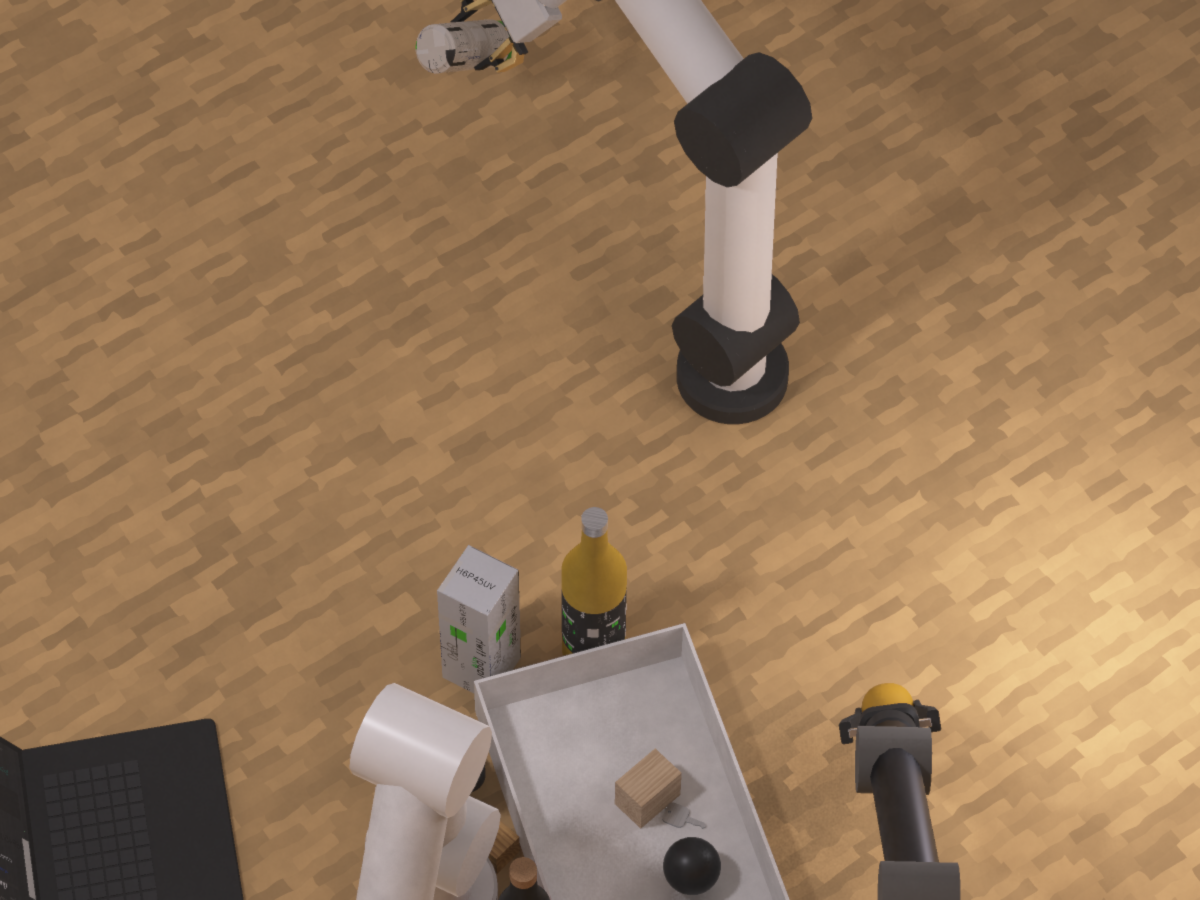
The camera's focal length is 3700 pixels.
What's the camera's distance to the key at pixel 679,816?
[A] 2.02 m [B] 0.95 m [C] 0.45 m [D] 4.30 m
[D] 4.30 m
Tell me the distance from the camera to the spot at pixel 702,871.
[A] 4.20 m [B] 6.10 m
[A] 4.20 m
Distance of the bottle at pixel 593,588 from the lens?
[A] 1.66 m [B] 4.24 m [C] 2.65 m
[B] 4.24 m
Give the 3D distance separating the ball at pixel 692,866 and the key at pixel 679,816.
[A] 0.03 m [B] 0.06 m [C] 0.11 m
[C] 0.11 m
